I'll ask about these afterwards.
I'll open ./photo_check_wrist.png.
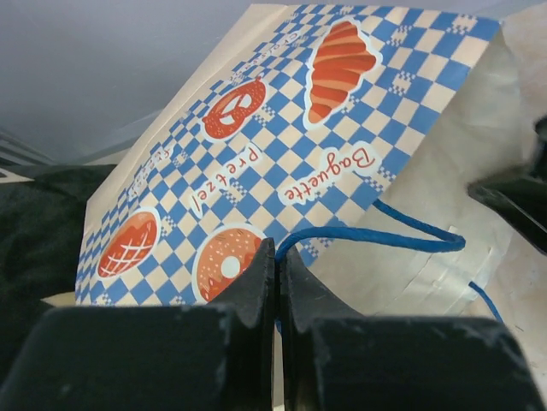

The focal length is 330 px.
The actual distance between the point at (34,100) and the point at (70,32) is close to 0.15 meters.
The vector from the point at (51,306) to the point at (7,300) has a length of 0.04 meters.
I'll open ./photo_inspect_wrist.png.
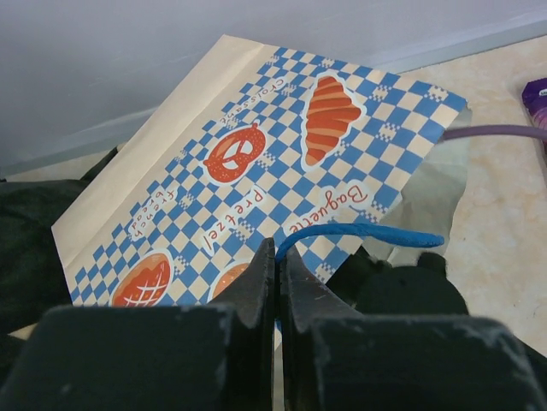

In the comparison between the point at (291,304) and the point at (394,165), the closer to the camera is the point at (291,304).
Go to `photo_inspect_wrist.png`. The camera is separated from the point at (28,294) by 0.31 meters.
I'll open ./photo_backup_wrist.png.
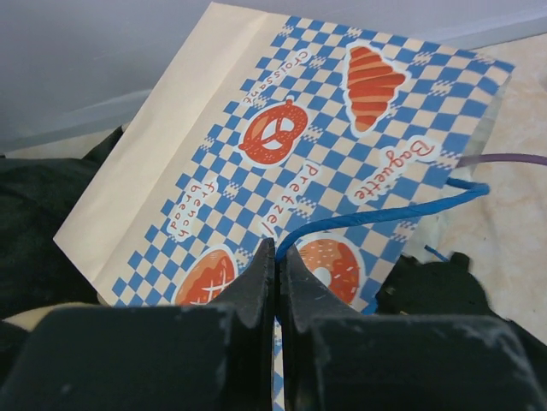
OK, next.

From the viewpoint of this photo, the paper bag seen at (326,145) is 0.22 meters away.
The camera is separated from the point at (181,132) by 0.28 meters.
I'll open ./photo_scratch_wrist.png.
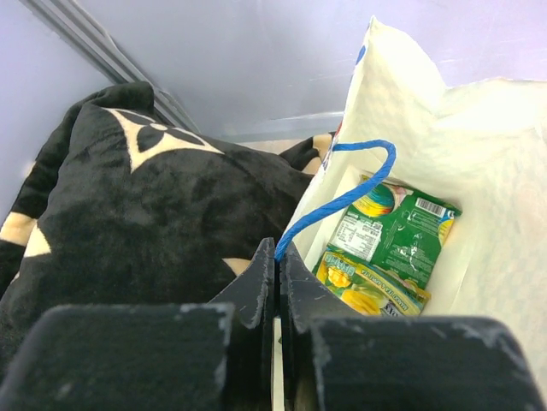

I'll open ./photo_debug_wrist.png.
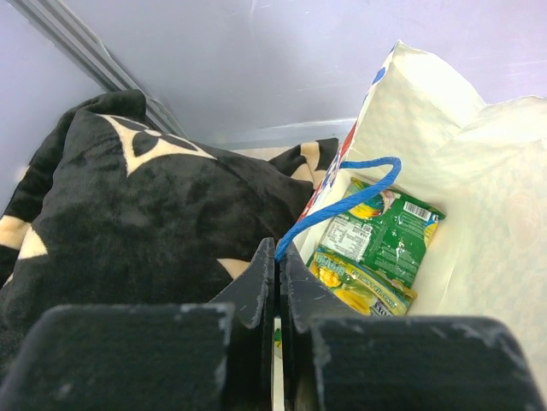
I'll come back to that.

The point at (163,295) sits 0.33 meters from the camera.
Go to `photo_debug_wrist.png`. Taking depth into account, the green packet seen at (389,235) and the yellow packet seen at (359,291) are 0.09 meters apart.
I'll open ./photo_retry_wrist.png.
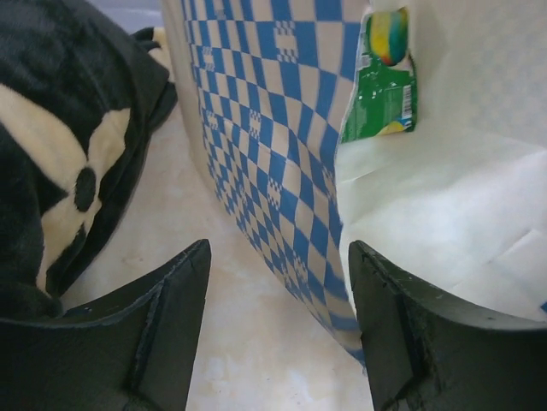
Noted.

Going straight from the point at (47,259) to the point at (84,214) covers 0.04 meters.
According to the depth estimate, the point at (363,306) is 0.12 meters from the camera.
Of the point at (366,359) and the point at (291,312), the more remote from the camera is the point at (291,312).
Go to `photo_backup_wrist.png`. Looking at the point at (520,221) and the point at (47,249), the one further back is the point at (520,221).
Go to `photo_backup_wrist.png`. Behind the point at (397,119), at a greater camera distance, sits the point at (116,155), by 0.09 meters.
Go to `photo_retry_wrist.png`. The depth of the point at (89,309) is 0.08 meters.
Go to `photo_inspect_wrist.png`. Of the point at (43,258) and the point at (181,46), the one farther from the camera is the point at (181,46).
